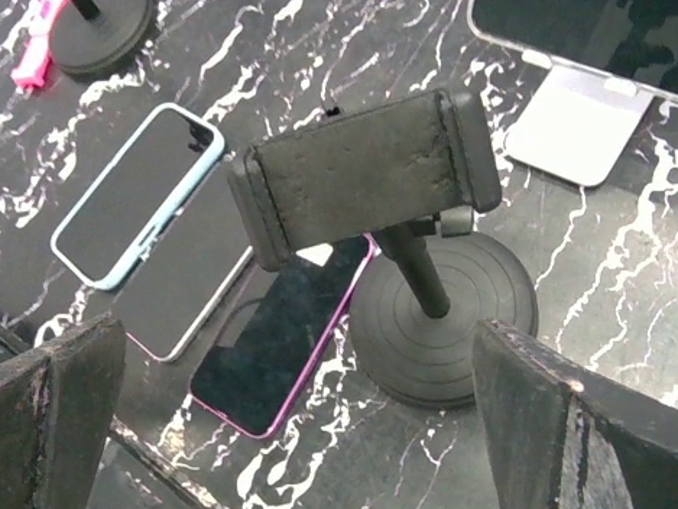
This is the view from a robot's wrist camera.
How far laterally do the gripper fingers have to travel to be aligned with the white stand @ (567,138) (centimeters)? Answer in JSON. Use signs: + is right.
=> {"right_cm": 16.2}
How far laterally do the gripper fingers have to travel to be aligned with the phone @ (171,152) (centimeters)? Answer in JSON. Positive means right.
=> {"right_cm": -11.1}
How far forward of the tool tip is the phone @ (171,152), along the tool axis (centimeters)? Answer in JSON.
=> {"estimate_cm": 29.7}
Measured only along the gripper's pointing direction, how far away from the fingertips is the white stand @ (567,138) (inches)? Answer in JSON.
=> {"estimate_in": 8.9}
